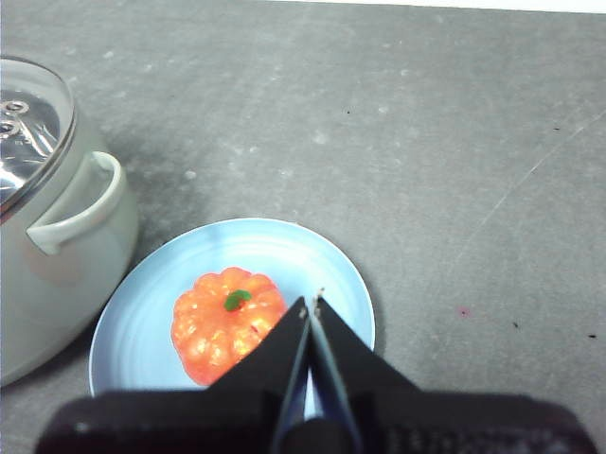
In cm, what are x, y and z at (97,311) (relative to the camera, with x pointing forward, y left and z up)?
(31.2, 15.5, -6.3)

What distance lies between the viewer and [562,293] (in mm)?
331

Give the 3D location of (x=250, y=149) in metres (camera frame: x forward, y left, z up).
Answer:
(0.463, 0.065, 0.083)

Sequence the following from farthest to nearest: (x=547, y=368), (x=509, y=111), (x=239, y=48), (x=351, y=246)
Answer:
(x=239, y=48)
(x=509, y=111)
(x=351, y=246)
(x=547, y=368)

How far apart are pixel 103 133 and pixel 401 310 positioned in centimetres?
39.1

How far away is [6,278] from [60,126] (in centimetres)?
11.1

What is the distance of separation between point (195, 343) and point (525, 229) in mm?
288

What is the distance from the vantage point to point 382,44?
1.932ft

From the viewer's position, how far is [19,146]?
0.354 m

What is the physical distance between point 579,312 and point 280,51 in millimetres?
477

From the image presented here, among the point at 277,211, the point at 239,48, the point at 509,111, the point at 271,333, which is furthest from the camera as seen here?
the point at 239,48

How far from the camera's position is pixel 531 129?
0.457 metres

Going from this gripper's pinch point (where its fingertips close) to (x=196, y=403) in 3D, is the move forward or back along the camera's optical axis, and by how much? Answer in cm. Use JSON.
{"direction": "back", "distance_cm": 7.9}

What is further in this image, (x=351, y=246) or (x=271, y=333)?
(x=351, y=246)

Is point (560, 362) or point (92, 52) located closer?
point (560, 362)

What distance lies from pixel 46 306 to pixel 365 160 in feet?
1.004

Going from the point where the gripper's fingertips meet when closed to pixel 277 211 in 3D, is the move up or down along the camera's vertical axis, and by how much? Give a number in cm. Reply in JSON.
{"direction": "up", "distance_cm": 4.0}

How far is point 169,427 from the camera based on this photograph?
0.051 metres

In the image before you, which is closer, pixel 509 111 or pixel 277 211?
pixel 277 211

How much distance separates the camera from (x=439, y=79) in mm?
525

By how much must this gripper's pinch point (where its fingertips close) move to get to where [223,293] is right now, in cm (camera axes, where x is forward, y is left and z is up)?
(14.9, 5.7, -1.9)

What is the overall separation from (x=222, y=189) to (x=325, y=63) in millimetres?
251

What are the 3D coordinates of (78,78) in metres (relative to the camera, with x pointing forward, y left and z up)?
(0.578, 0.313, 0.200)

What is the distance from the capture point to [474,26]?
1.986 ft

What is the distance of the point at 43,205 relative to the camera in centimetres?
25.1

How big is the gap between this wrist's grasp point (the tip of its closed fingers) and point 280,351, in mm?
42

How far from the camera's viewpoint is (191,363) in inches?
10.41
